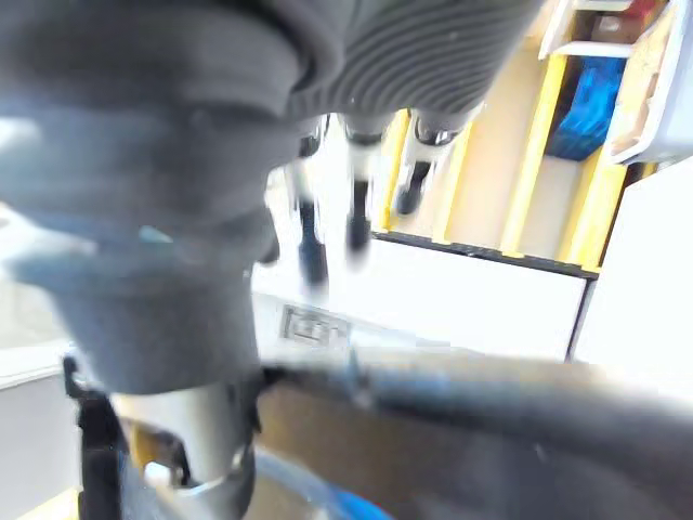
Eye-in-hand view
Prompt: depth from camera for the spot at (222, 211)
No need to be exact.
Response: 2 in

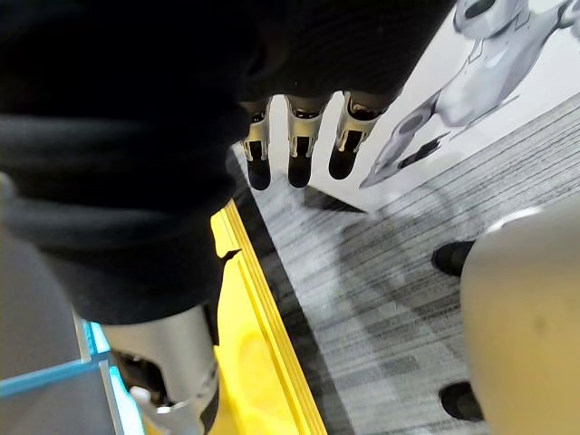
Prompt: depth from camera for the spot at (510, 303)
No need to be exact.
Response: 7 in

